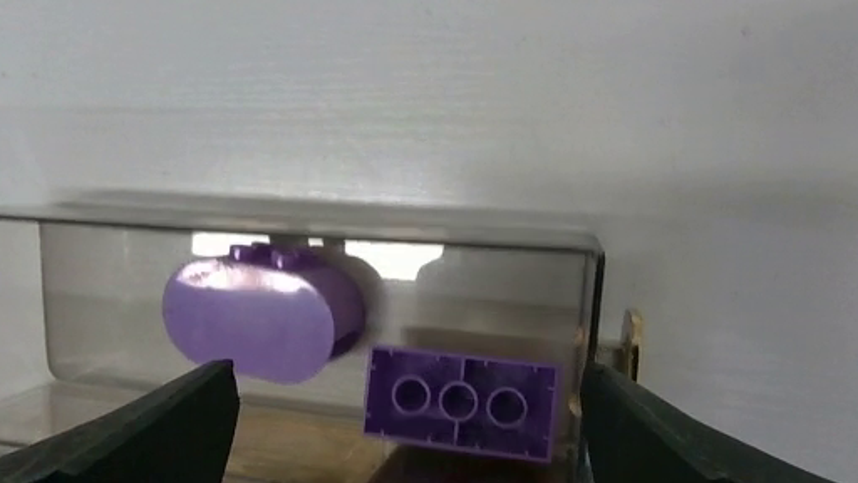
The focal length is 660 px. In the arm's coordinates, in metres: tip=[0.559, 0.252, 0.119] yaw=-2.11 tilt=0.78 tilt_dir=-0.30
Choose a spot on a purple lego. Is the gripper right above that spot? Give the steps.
Purple lego: at (438, 399)
Where the gripper would land: (474, 317)
Gap right in the picture ≈ -0.008 m
Gap up in the picture ≈ -0.023 m
Picture right, in the arm's axes = (cos(yaw), sin(yaw)) = (cos(-2.11), sin(-2.11)) = (-0.513, -0.858)
Picture up, in the arm's axes = (-sin(yaw), cos(yaw)) = (0.858, -0.513)
Move = gap right × picture right + gap up × picture up = -0.008 × (-0.513, -0.858) + (-0.023) × (0.858, -0.513) = (-0.016, 0.019) m
Target = tip + move = (0.559, 0.252) + (-0.016, 0.019) = (0.543, 0.271) m
Distance to move = √((-0.016)² + 0.019²) = 0.025 m
Lined up (within 0.02 m)? 0.025 ≥ 0.02, so no
